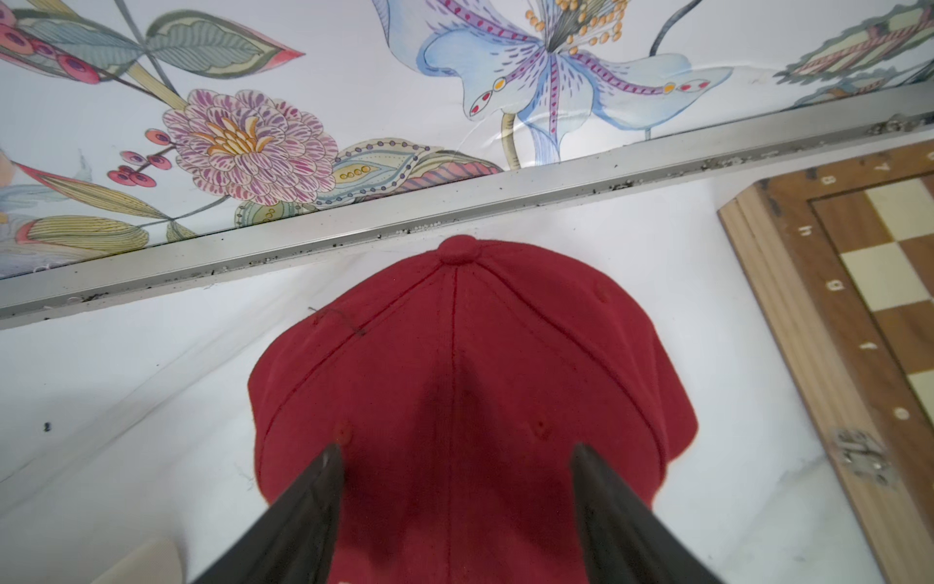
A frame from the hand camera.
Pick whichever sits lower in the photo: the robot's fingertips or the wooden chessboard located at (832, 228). The robot's fingertips are lower in the photo.
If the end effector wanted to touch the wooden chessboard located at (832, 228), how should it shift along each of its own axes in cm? 17.5cm right, 4.0cm up and 8.5cm forward, relative to the hand.
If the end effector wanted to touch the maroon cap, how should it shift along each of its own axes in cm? 0.9cm right, 2.1cm up and 2.0cm forward, relative to the hand.
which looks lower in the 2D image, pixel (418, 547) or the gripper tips Pixel (418, 547) is lower in the 2D image.
